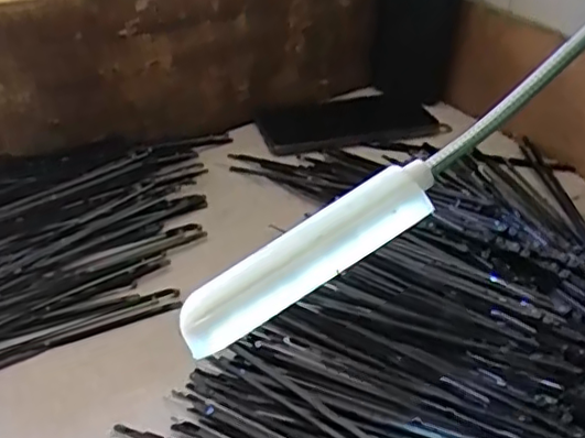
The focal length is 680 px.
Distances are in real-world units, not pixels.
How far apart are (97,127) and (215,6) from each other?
0.144 meters

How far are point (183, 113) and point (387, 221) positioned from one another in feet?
1.470

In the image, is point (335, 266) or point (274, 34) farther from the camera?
point (274, 34)

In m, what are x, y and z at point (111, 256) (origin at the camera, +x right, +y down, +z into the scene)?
(-0.132, 0.028, 0.495)

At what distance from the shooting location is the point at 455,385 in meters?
0.396

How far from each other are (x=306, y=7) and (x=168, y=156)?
0.200m

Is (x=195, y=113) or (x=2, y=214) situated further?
(x=195, y=113)

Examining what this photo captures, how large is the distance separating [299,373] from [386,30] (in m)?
0.407

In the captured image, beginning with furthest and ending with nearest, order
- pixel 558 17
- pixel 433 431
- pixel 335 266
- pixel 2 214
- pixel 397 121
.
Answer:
pixel 397 121 > pixel 558 17 > pixel 2 214 > pixel 433 431 > pixel 335 266

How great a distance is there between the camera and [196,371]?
413mm

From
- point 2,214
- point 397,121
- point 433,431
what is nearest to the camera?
point 433,431

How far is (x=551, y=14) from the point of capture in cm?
61.2

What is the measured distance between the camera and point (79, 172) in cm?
54.2

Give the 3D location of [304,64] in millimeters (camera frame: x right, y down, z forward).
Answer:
(12, -153, 679)

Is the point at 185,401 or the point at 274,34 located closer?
the point at 185,401

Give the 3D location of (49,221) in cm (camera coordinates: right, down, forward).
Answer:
(-18.5, 0.2, 51.0)

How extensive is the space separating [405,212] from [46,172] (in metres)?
0.406

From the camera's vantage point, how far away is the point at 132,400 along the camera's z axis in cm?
40.4

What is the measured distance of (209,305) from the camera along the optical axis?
0.196 m

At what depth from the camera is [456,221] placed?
50.3 cm

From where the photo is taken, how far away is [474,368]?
404 millimetres

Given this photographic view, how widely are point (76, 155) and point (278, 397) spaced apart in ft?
0.908

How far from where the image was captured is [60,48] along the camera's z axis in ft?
1.734
